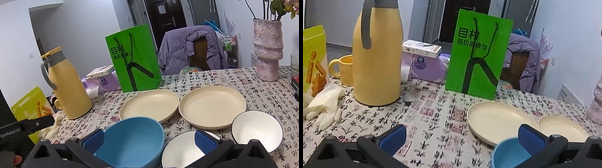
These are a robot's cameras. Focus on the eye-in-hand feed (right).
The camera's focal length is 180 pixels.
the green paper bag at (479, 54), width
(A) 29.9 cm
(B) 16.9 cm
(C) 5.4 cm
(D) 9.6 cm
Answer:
B
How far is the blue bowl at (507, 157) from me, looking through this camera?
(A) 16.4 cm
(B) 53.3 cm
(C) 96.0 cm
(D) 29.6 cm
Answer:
D
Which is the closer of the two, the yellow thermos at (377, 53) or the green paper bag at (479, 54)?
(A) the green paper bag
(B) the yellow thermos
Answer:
B
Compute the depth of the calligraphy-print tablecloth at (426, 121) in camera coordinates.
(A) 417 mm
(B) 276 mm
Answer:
A
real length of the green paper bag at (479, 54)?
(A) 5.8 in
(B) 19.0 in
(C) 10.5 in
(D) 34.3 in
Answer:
C
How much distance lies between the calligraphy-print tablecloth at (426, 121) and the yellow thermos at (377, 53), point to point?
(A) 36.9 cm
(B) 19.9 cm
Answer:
B
